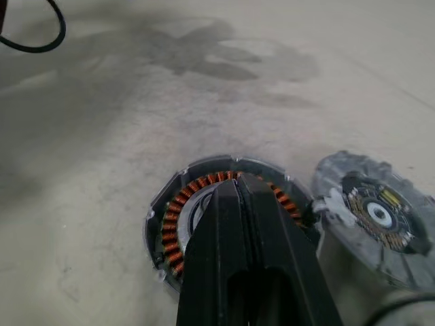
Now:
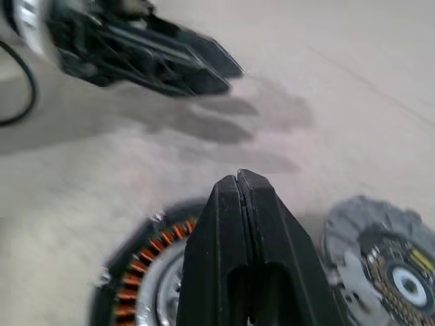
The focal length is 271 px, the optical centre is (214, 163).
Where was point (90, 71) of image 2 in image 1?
moved
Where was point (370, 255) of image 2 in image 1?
[350, 194]
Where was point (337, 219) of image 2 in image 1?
[325, 167]
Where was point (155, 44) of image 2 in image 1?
moved
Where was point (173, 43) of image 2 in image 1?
moved
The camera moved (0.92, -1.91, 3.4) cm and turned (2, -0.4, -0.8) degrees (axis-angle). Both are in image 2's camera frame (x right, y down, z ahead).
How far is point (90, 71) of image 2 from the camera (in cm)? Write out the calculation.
In image 1: it moved, so can't triangulate
Depth by eye ≈ 16.5 cm
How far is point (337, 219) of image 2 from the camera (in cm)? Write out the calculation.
In image 1: (325, 167)
Lens distortion: small
Without the rotation = (325, 167) rotated by (-2, 0.4, 0.8) degrees = (327, 178)
Parallax in y = 178 − 219 = -41 px
Pixels from centre = 178 − 163 = 15 px
Depth = (focal length × move down − pixels from centre × move ahead) / parallax = (271 × (-1.91) − 15 × 3.4) / (-41) = (-517.61 − 51) / (-41) = -568.61 / (-41) = 13.9 cm
